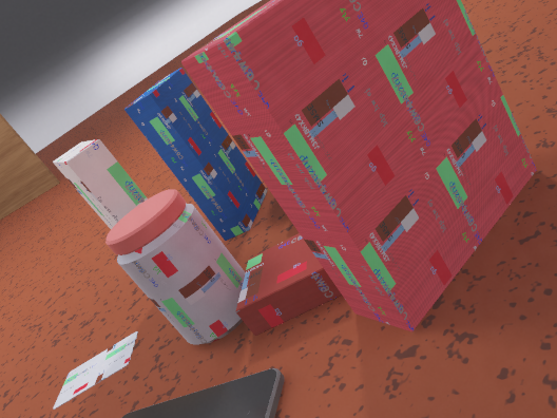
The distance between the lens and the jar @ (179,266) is 0.43 m.
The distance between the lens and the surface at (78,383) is 0.55 m.
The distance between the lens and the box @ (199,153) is 0.60 m.
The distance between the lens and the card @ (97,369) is 0.55 m.
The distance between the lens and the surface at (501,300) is 0.31 m.
